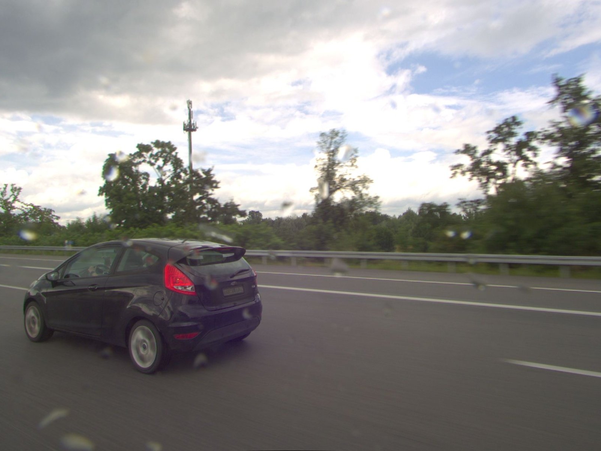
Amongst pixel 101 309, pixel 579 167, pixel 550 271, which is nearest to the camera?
pixel 101 309

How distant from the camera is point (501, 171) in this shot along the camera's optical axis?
101 ft

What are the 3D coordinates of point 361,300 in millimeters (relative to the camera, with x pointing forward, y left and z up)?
(8703, -1422, -1691)

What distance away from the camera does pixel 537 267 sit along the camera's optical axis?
54.2ft

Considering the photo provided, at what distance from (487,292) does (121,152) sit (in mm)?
41146

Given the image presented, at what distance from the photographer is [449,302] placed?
8.41 meters

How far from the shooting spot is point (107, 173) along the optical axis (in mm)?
38865

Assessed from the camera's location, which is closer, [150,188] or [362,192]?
[362,192]

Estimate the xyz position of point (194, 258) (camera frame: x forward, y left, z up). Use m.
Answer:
(4.26, 1.24, -0.37)

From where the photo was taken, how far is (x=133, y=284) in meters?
4.17

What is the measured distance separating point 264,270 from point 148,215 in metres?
38.6

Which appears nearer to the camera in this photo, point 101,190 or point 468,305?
point 468,305

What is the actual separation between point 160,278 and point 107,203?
38.7m

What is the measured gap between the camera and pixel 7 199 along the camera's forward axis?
183 feet

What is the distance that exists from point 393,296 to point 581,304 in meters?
3.98

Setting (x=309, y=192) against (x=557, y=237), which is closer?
(x=557, y=237)

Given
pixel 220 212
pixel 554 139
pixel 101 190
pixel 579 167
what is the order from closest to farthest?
1. pixel 579 167
2. pixel 554 139
3. pixel 220 212
4. pixel 101 190

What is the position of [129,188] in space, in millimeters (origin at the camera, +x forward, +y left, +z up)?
(36209, 17015, 3527)

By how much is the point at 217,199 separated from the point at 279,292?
3584cm

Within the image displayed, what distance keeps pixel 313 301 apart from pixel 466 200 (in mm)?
26815

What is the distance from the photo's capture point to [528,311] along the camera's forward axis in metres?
7.50

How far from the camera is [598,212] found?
1844 centimetres

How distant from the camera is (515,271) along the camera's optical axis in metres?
17.5
